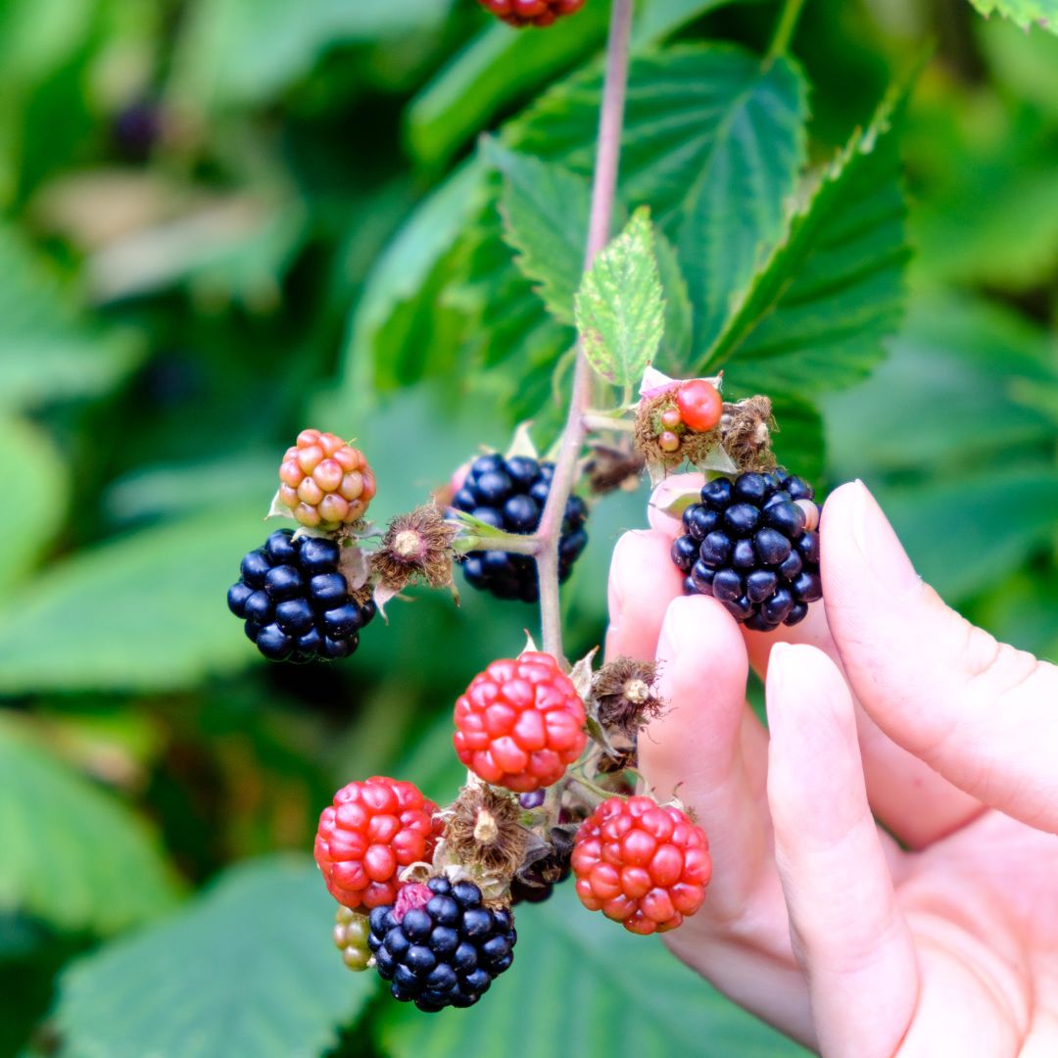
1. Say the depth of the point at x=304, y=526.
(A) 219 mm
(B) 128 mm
(A)
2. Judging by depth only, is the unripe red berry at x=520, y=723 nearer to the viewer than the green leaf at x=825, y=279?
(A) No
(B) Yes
(B)
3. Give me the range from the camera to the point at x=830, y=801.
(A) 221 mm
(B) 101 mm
(A)
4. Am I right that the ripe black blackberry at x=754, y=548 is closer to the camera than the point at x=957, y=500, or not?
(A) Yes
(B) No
(A)
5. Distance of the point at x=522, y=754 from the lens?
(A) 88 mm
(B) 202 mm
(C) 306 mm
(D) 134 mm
(B)
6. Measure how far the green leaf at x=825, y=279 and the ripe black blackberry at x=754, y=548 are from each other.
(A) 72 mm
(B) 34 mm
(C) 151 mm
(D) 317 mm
(A)
